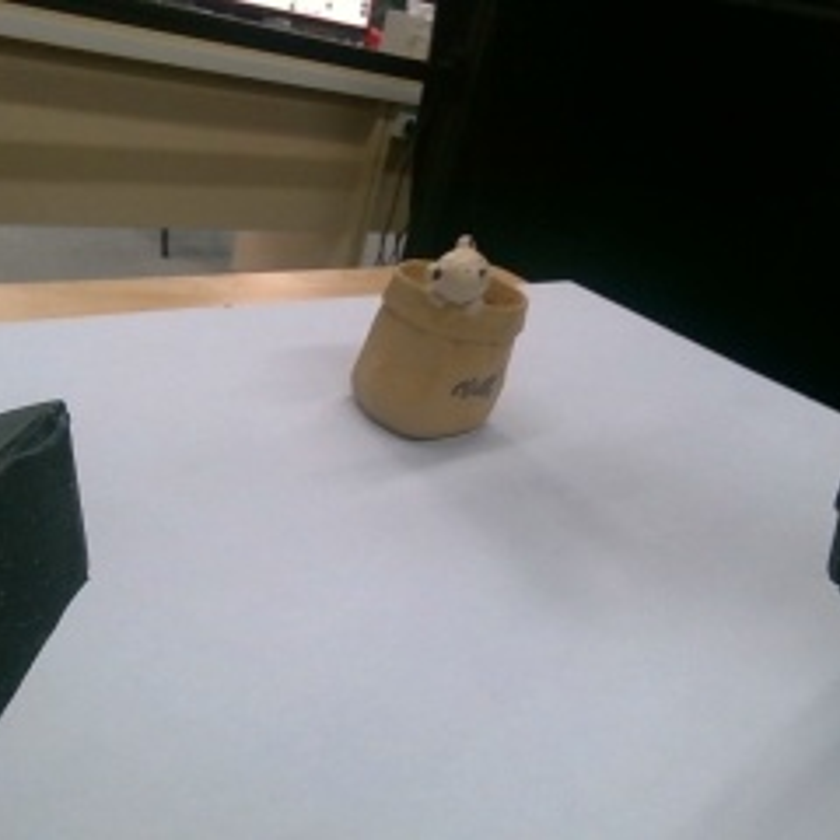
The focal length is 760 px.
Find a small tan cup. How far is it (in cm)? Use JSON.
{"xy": [435, 348], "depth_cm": 38.2}
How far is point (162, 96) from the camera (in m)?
1.615
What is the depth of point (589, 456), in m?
0.440
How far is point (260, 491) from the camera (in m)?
0.335
